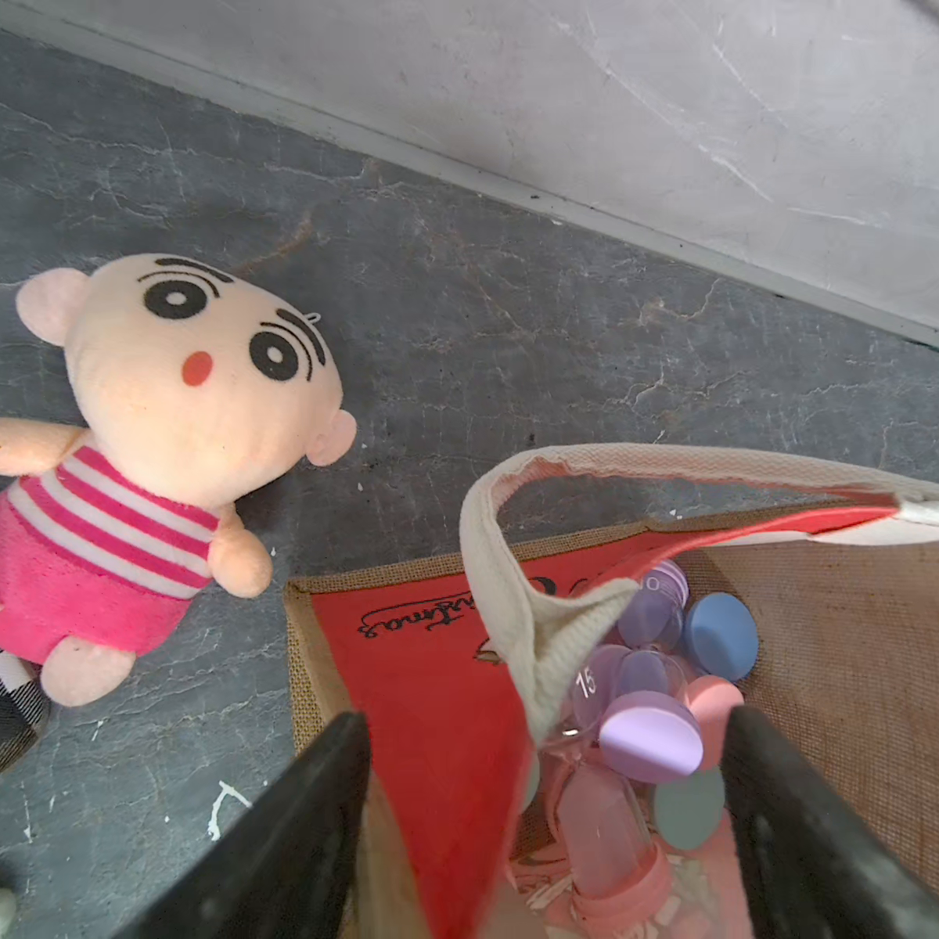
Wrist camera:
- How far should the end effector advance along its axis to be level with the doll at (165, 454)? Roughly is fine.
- 13cm forward.
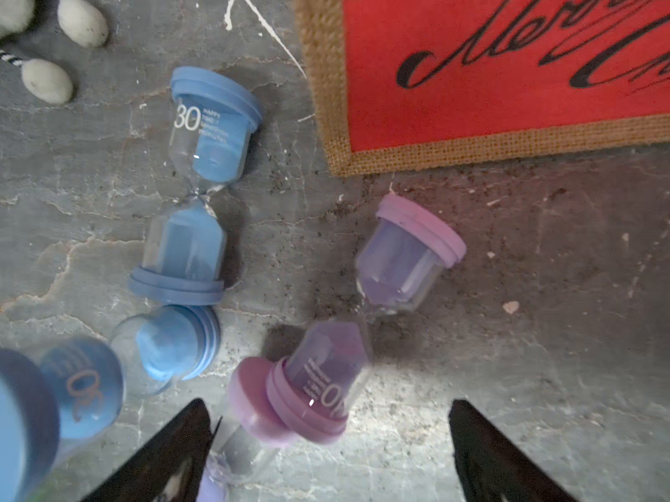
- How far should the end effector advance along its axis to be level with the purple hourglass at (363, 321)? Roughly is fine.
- 6cm forward.
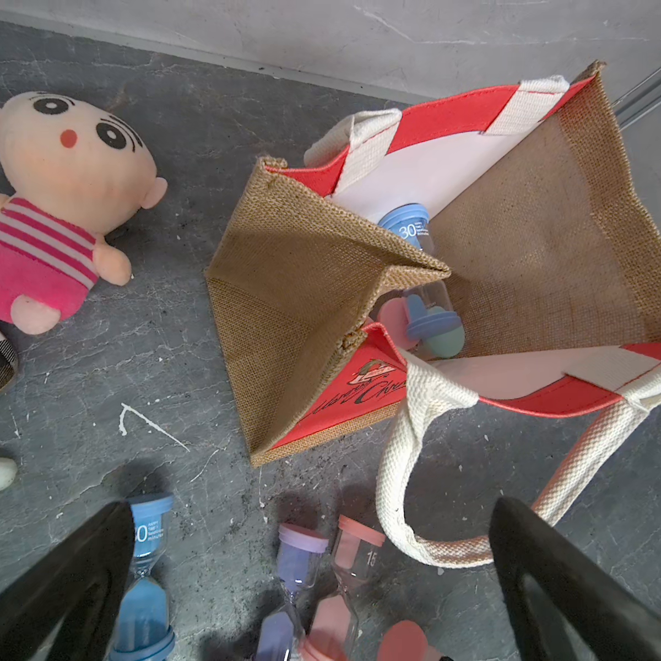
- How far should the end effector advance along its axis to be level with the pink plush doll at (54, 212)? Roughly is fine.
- 22cm forward.
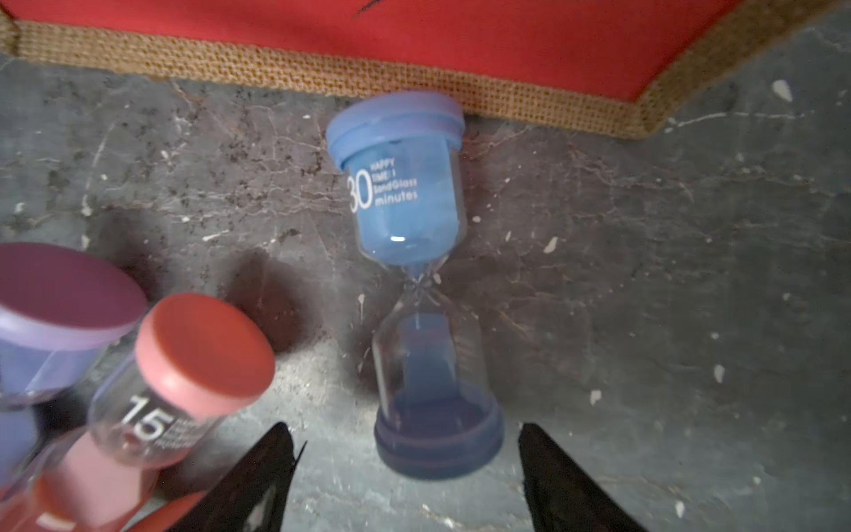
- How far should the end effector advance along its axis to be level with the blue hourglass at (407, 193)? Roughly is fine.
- 2cm forward.
